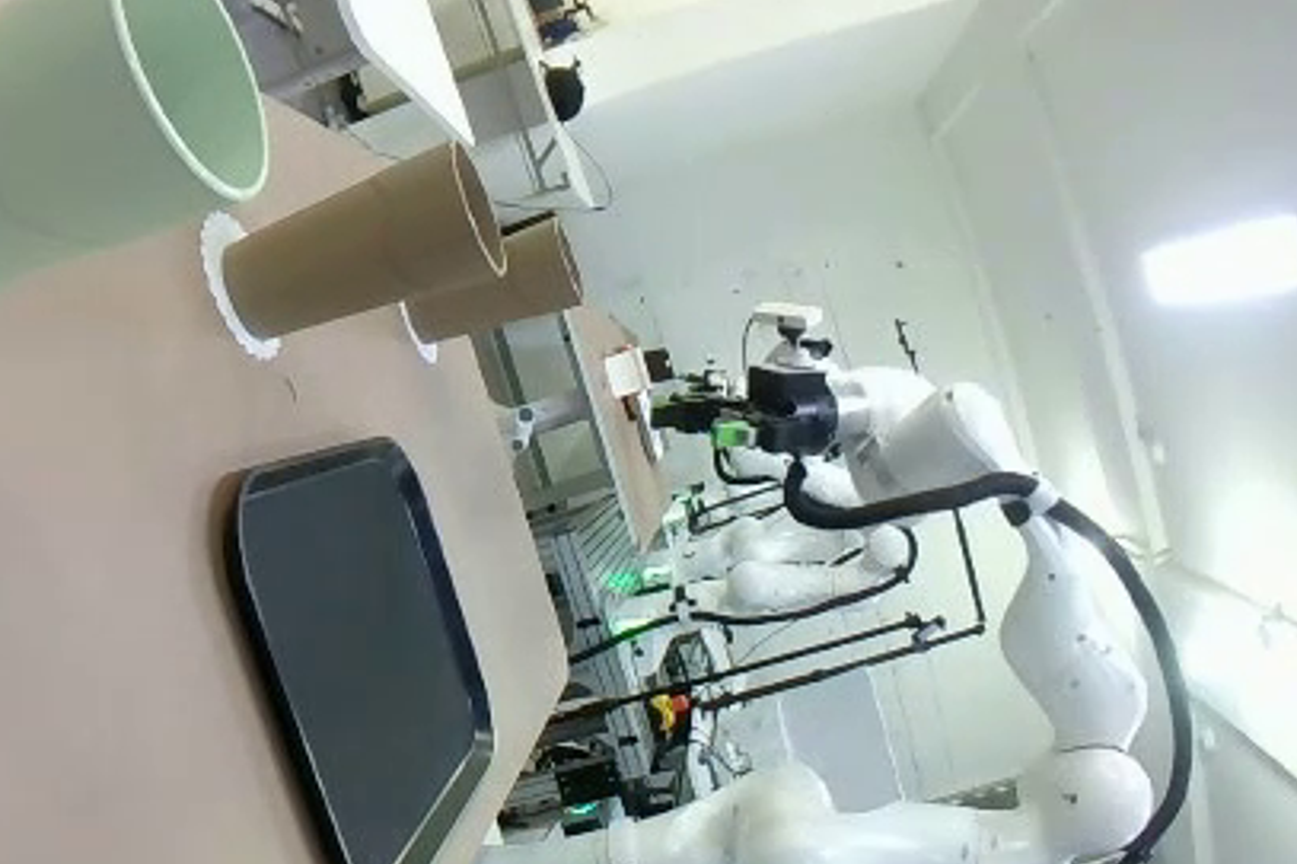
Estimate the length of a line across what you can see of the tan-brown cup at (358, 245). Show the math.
Physical size ≈ 7.4 cm
Opposite edges: (344, 192), (375, 306)
Size in the image = √((375 - 344)² + (306 - 192)²) = 118 px
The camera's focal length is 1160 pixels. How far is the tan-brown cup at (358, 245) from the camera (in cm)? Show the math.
Distance from the camera = focal length · physical size / size in the image = 1160 · 7.4 / 118 = 72.7 cm
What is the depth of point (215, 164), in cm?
31.6
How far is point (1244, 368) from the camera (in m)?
2.867
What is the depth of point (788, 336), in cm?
115.8
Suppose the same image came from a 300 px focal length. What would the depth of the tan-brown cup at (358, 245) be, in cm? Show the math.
Distance from the camera = focal length · physical size / size in the image = 300 · 7.4 / 118 = 18.8 cm
